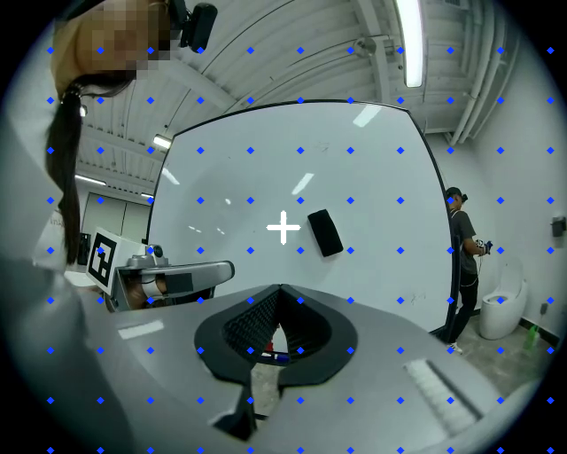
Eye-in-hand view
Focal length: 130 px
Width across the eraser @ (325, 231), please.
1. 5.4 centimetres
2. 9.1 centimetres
1. 5.4 centimetres
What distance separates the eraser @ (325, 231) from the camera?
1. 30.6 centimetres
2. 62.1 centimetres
1. 30.6 centimetres
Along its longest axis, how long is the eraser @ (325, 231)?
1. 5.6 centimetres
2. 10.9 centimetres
2. 10.9 centimetres
